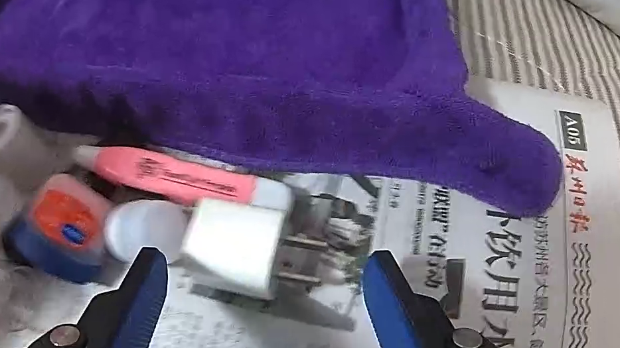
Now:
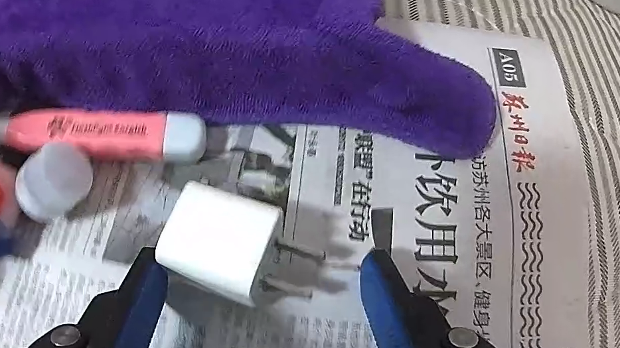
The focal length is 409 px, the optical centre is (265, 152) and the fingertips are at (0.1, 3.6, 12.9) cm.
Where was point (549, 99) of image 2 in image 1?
[606, 162]
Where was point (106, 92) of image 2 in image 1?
[200, 131]
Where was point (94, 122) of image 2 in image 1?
[189, 171]
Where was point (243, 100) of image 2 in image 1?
[333, 151]
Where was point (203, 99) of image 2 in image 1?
[295, 146]
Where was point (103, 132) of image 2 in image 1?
[197, 180]
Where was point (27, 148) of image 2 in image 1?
[117, 180]
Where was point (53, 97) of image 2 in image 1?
[144, 131]
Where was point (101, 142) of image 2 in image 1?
[194, 188]
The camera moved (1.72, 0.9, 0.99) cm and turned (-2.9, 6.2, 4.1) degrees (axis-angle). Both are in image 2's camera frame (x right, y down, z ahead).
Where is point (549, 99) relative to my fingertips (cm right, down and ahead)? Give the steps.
Match in image 1: (606, 162)
Lens distortion: too large to triangulate
Depth ≈ 14.1 cm
Right of the camera ≈ 12.0 cm
Down from the camera ≈ -2.3 cm
From the fingertips = (right, down, depth) − fingertips = (12.0, -2.3, 14.1) − (0.1, 3.6, 12.9) = (11.9, -5.9, 1.2) cm
Between the fingers? no
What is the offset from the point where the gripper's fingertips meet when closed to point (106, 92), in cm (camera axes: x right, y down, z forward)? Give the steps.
Match in image 1: (200, 131)
Lens distortion: too large to triangulate
Depth ≈ 14.6 cm
Right of the camera ≈ -6.0 cm
Down from the camera ≈ -2.3 cm
From the fingertips = (right, down, depth) − fingertips = (-6.0, -2.3, 14.6) − (0.1, 3.6, 12.9) = (-6.1, -5.9, 1.7) cm
Between the fingers? no
